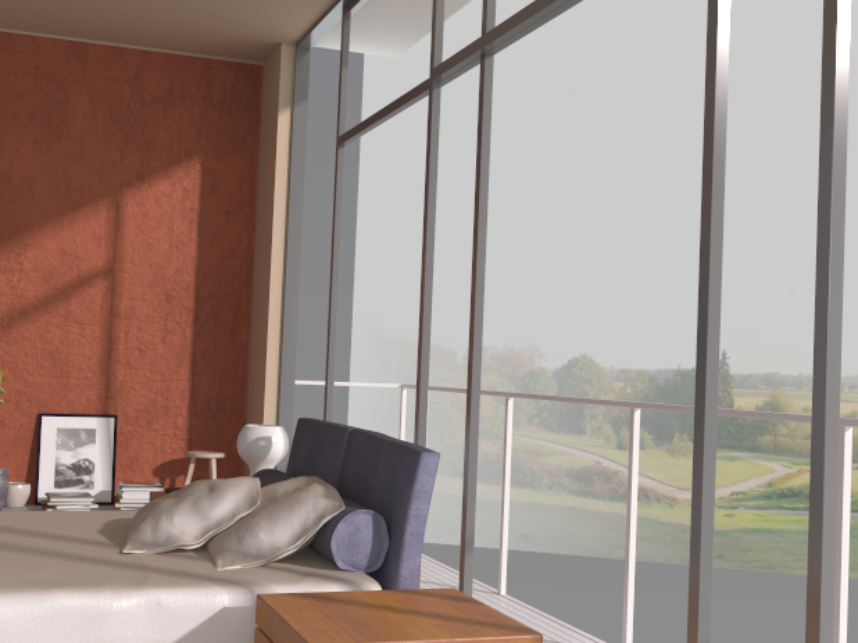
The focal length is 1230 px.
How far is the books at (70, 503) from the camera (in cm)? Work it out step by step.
Endpoints: (46, 503), (94, 503)
Actual size ~ 28.0 cm
Size in pixels = 94 - 46 = 48 px
Distance from the camera = focal length * actual size / size in pixels = 1230 * 28.0 / 48 = 717.5 cm
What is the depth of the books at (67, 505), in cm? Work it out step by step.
Endpoints: (42, 504), (99, 504)
Actual size ~ 33.3 cm
Size in pixels = 99 - 42 = 57 px
Distance from the camera = focal length * actual size / size in pixels = 1230 * 33.3 / 57 = 718.6 cm
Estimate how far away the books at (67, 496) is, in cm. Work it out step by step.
Endpoints: (45, 496), (93, 496)
Actual size ~ 28.2 cm
Size in pixels = 93 - 45 = 48 px
Distance from the camera = focal length * actual size / size in pixels = 1230 * 28.2 / 48 = 722.6 cm
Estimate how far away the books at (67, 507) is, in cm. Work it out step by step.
Endpoints: (45, 506), (96, 506)
Actual size ~ 30.1 cm
Size in pixels = 96 - 45 = 51 px
Distance from the camera = focal length * actual size / size in pixels = 1230 * 30.1 / 51 = 725.9 cm
